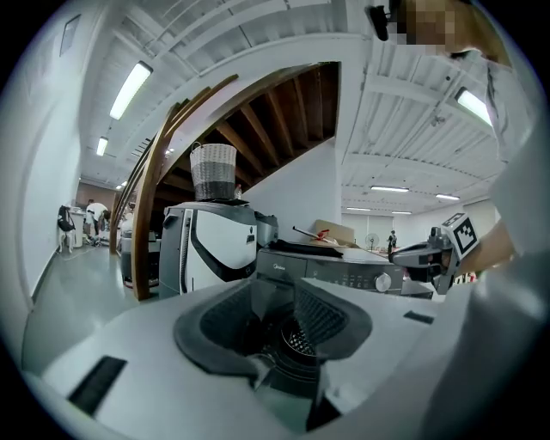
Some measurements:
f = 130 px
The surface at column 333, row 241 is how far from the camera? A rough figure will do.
Approx. 125cm.
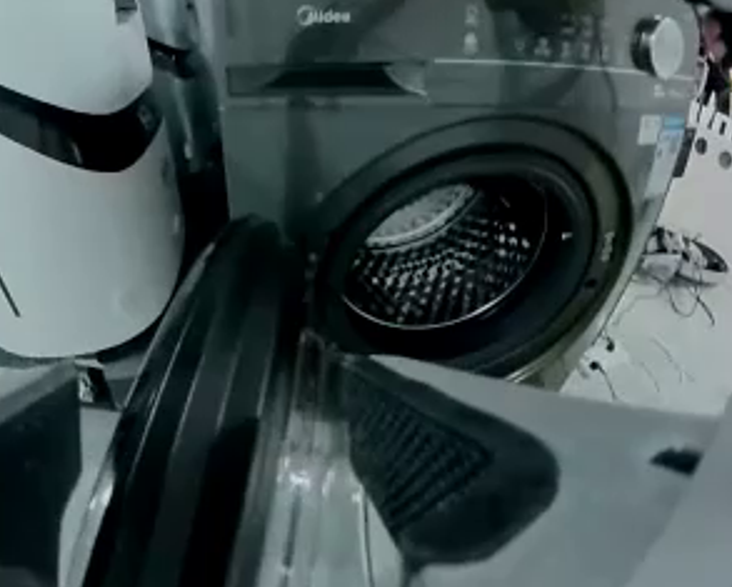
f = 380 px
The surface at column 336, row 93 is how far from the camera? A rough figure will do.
Approx. 33cm.
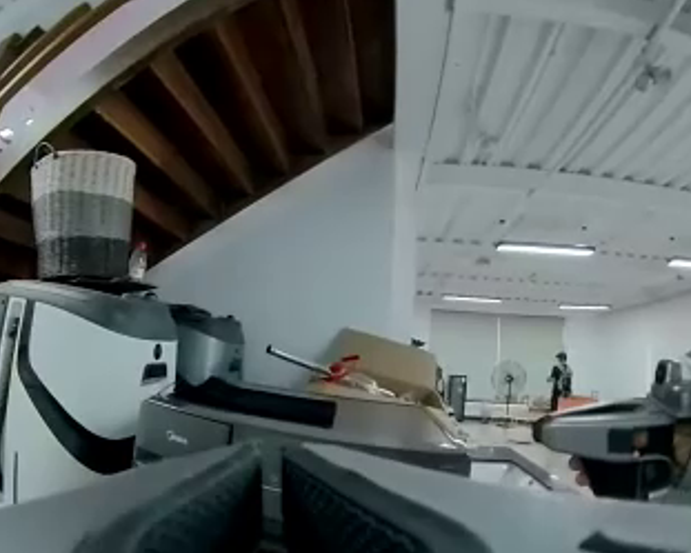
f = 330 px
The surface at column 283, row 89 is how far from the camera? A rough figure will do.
Approx. 158cm.
